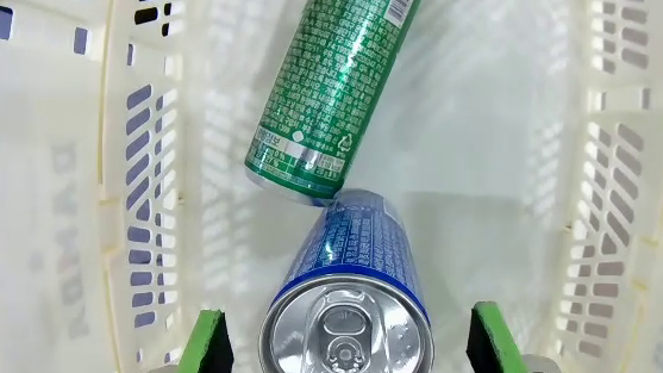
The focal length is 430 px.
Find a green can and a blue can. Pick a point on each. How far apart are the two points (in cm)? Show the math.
Green can: at (336, 58), depth: about 18.6 cm
Blue can: at (345, 339), depth: about 12.0 cm
Difference in the image plane: about 10.3 cm
Depth difference = 18.6 - 12.0 = 6.6 cm
Straight-line distance = sqrt(difference in the image plane^2 + depth difference^2) = sqrt(10.3^2 + 6.6^2) = 12.2 cm
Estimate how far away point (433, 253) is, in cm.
24.9
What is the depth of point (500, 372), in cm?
10.1
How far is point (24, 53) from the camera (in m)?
0.10
